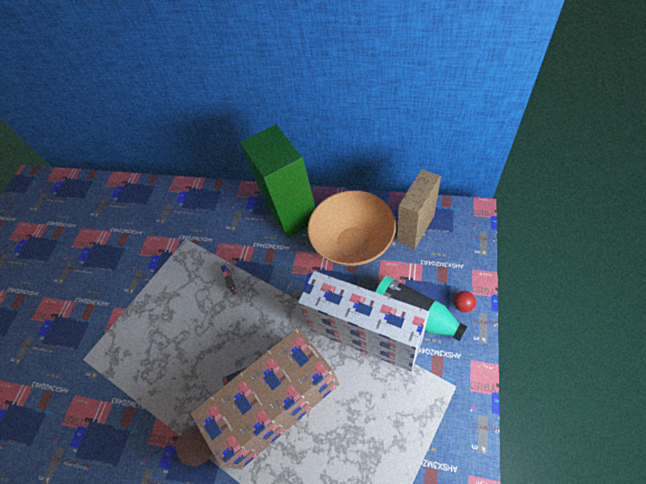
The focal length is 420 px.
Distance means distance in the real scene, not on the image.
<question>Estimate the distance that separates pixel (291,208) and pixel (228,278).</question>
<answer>189 mm</answer>
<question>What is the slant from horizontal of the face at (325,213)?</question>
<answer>55°</answer>
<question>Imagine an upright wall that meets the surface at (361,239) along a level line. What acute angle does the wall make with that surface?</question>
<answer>90°</answer>
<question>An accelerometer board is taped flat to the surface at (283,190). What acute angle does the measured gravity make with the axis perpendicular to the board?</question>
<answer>90°</answer>
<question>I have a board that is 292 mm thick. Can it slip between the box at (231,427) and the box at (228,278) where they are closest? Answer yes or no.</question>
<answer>No</answer>
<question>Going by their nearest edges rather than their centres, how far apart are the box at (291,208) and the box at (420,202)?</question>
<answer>177 mm</answer>
